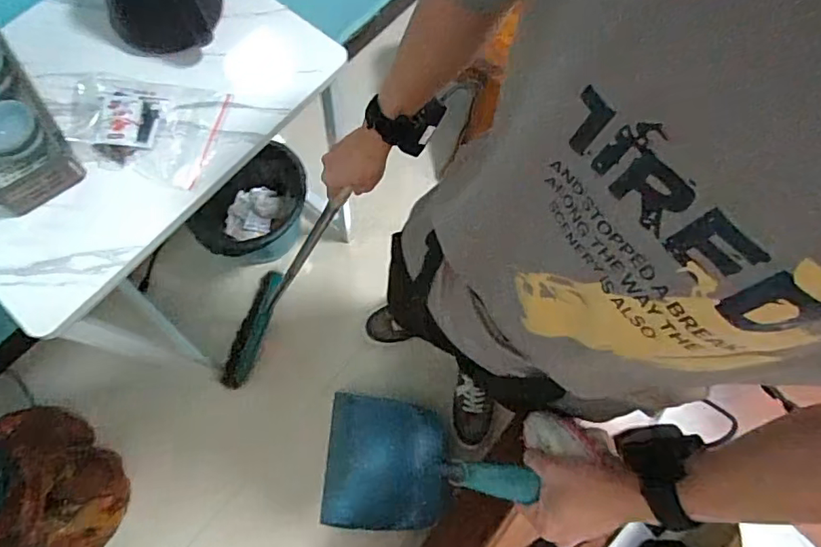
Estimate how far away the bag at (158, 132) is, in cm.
65.8
